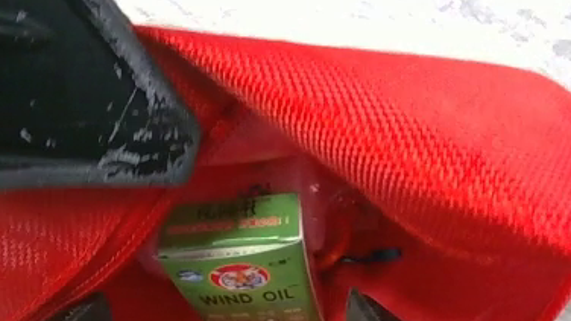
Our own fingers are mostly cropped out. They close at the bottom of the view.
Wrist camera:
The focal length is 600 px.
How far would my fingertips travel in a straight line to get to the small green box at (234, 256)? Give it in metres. 0.023
